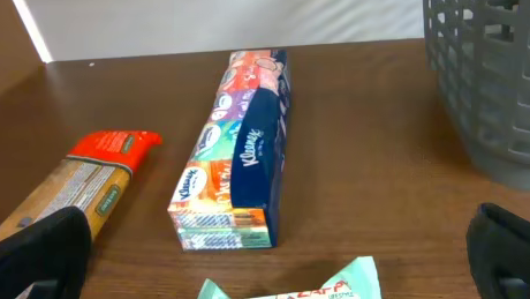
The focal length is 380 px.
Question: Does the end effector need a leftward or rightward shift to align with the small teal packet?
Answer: Right.

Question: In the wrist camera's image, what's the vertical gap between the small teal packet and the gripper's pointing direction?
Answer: 11.8 centimeters down.

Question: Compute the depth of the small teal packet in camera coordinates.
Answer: 21.7 centimeters.

